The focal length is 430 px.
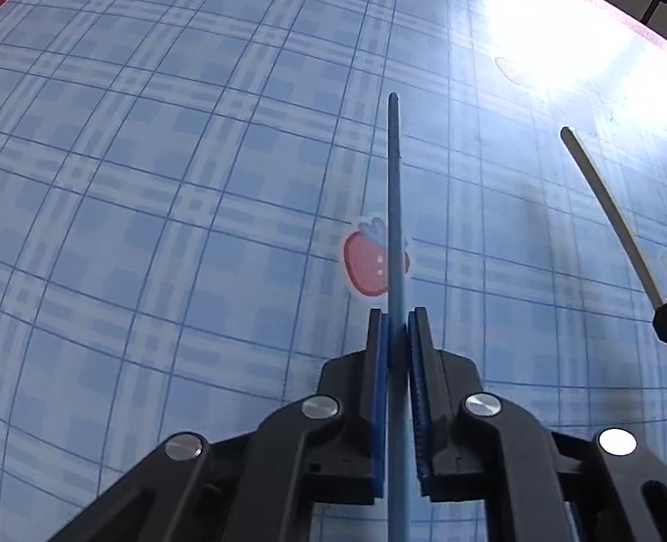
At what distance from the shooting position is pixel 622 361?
0.159 metres

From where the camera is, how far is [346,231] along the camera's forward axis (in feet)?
0.514

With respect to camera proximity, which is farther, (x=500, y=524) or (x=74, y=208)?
(x=74, y=208)

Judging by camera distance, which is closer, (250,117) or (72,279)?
(72,279)

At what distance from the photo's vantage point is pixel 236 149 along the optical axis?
0.526 ft

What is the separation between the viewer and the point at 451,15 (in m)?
0.233

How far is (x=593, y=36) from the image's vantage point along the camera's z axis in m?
0.281

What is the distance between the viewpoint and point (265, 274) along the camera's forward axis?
0.472 feet

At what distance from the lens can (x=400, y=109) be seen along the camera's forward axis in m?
0.187

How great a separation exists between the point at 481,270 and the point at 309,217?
2.73 inches

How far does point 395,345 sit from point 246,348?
4.7 cm

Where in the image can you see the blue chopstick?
[397,217]

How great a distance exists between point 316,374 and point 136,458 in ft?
0.209

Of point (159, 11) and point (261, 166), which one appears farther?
point (159, 11)

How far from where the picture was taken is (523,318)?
0.517 feet

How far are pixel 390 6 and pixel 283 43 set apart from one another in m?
0.082

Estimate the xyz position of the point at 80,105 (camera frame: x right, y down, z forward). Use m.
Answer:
(-0.111, -0.065, 0.152)

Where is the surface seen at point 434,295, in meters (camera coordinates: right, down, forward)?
(0.036, 0.009, 0.154)
